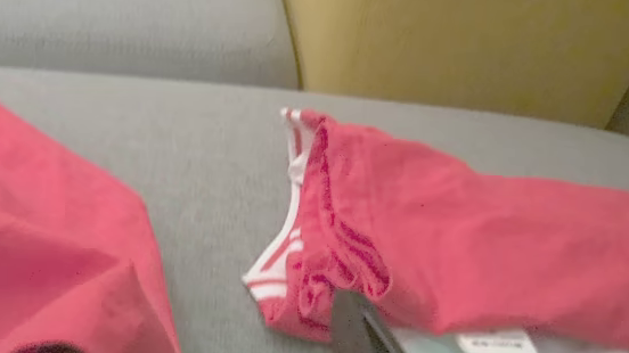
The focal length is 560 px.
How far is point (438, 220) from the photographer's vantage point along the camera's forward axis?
0.258 meters

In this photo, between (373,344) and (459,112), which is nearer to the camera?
(373,344)

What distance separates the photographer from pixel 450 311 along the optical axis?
0.217 meters

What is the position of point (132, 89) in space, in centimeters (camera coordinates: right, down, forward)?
(-12.9, -6.3, 39.8)

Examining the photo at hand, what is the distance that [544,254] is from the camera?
249 mm

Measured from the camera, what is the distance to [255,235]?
0.886 ft

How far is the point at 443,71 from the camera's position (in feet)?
1.913

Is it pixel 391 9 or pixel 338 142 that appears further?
pixel 391 9

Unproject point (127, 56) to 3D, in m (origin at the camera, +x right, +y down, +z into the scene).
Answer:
(-0.193, -0.125, 0.580)

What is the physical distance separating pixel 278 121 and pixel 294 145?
56mm

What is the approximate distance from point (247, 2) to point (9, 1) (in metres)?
0.267

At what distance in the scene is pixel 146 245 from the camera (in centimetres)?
22.0

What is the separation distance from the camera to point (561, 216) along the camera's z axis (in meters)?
0.272

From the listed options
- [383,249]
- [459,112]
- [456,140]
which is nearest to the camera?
[383,249]

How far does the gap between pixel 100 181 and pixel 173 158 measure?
7.3cm

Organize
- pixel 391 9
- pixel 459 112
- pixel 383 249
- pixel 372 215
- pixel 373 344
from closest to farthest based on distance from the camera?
1. pixel 373 344
2. pixel 383 249
3. pixel 372 215
4. pixel 459 112
5. pixel 391 9

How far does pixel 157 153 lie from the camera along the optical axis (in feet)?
1.040

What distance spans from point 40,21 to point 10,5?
4.2 cm

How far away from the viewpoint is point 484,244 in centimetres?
24.8

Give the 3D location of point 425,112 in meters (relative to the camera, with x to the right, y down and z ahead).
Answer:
(0.082, -0.047, 0.461)

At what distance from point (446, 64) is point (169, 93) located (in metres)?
0.289

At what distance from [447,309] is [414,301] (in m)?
0.017

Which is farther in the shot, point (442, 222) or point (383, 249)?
point (442, 222)
